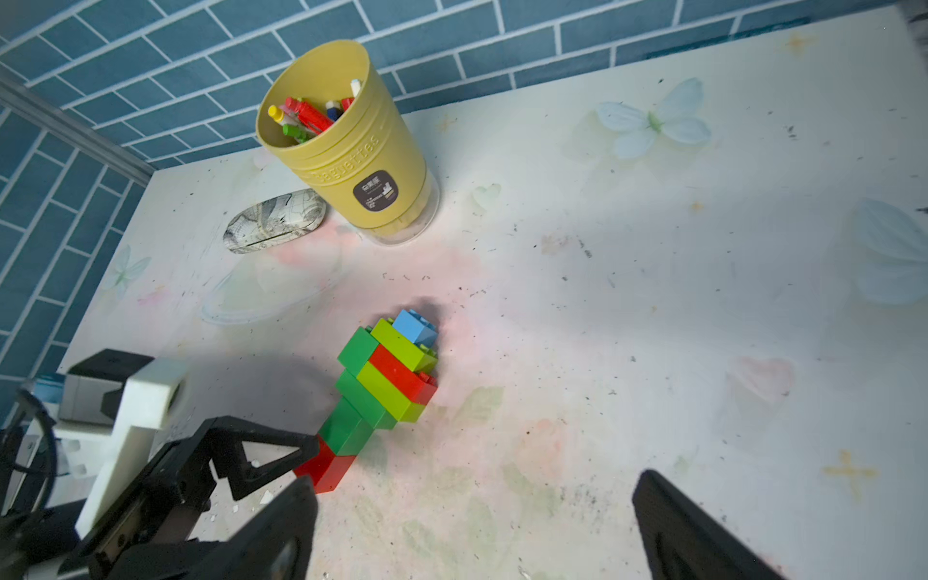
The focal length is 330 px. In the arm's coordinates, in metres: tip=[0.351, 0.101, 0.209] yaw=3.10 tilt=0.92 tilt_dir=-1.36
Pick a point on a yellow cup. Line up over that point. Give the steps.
Yellow cup: pixel (361, 165)
Spot straight below the gripper: (546, 465)
Offset right in the image ≈ -0.132 m
Offset up in the image ≈ 0.229 m
Image right, in the arm's axes = (cos(yaw), sin(yaw)) = (cos(3.10), sin(3.10)) = (-0.999, 0.042)
Image up, in the arm's axes = (-sin(yaw), cos(yaw)) = (-0.042, -0.999)
Move = offset right · image right + offset up · image up = -0.132 · (-0.999, 0.042) + 0.229 · (-0.042, -0.999) = (0.122, -0.234) m
Target = tip + move = (0.351, 0.101) + (0.122, -0.234) = (0.473, -0.133) m
Distance to move = √(0.122² + (-0.234)²) = 0.264 m
Lined up already (within 0.02 m)? 0.264 ≥ 0.02, so no
